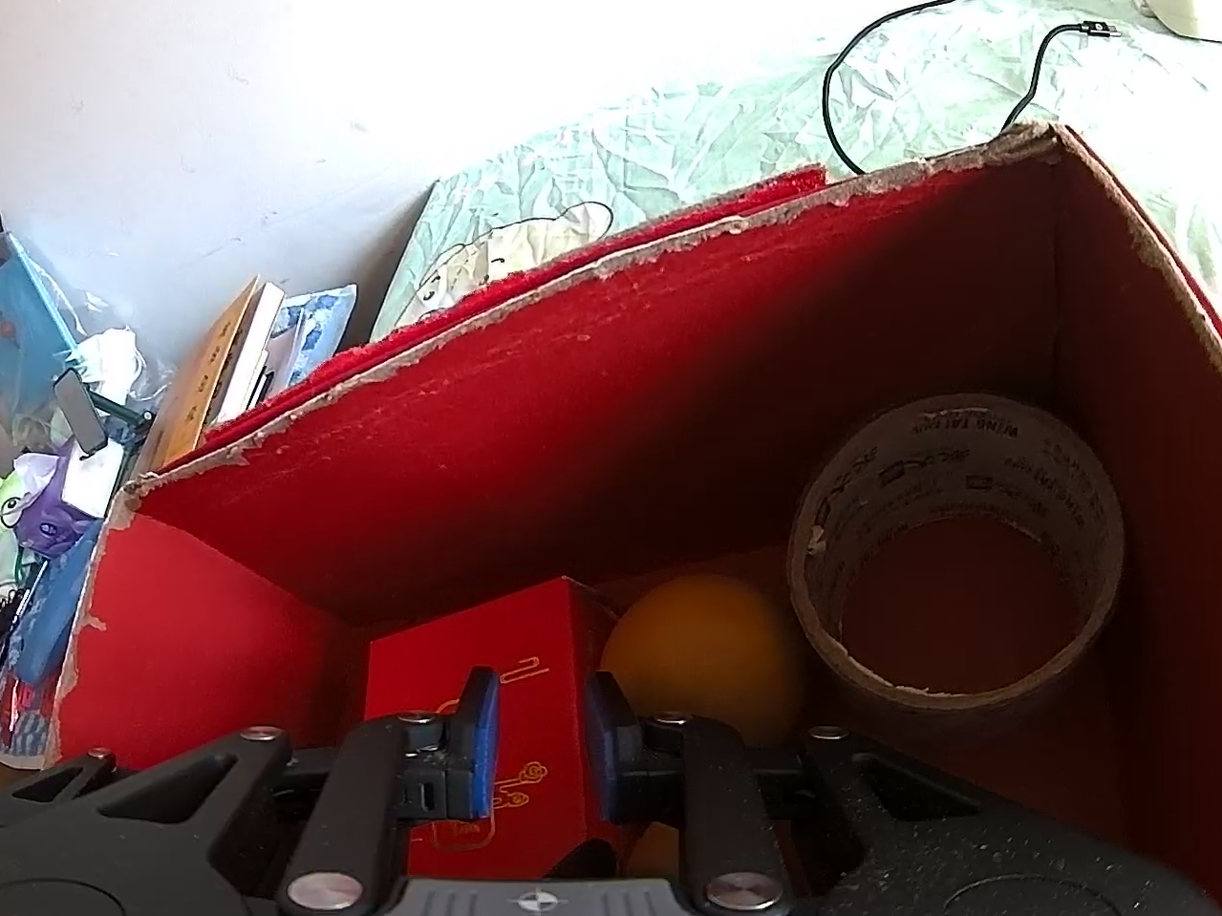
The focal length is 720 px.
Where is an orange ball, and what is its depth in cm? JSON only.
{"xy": [709, 647], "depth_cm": 16.9}
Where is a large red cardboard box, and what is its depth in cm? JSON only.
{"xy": [624, 414], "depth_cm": 18.0}
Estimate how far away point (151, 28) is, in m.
0.416
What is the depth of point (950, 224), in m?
0.119
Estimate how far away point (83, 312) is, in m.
0.659
